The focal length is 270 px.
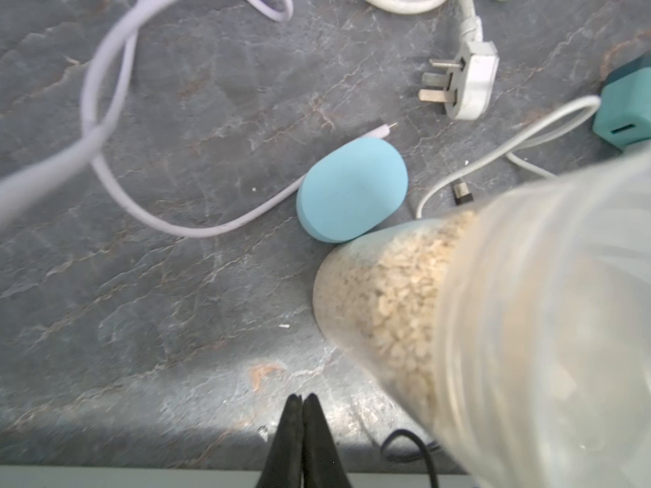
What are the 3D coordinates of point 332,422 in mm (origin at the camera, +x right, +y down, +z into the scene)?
(3, 93, 152)

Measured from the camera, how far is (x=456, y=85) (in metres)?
0.170

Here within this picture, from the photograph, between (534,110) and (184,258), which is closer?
(184,258)

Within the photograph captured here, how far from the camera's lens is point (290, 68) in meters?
0.158

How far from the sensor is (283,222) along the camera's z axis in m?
0.151

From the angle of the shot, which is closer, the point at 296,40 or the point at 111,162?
the point at 111,162

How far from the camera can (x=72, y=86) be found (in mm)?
126

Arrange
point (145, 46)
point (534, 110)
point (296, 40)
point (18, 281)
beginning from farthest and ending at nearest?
1. point (534, 110)
2. point (296, 40)
3. point (145, 46)
4. point (18, 281)

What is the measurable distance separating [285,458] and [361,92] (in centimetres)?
17.3

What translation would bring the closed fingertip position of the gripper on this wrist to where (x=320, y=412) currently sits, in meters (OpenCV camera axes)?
(0.007, -0.004, -0.013)

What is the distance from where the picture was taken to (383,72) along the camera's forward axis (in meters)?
0.175

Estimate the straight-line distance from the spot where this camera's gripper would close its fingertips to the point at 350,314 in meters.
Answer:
0.033

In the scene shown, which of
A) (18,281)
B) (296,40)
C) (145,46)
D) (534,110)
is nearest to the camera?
(18,281)

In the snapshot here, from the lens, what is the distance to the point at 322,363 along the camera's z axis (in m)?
0.152

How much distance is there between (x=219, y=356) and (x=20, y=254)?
104 millimetres

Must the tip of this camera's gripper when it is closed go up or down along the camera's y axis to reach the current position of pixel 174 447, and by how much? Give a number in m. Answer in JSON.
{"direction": "down", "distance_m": 0.044}

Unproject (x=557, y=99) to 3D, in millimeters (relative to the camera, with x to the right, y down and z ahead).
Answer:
(164, -96, 212)

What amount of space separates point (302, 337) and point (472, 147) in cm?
15.8

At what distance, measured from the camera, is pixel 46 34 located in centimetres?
12.4

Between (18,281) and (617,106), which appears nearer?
(18,281)

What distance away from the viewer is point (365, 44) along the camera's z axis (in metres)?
0.172

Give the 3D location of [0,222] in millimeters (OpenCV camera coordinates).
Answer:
(-152, -10, 114)

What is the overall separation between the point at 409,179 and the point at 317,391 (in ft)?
0.423

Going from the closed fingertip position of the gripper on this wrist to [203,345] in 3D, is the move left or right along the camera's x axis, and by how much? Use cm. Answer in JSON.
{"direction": "left", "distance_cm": 5.5}

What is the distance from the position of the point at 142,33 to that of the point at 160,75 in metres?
0.022

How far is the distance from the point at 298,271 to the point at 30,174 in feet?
0.454

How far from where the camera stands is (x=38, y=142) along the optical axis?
0.121 meters
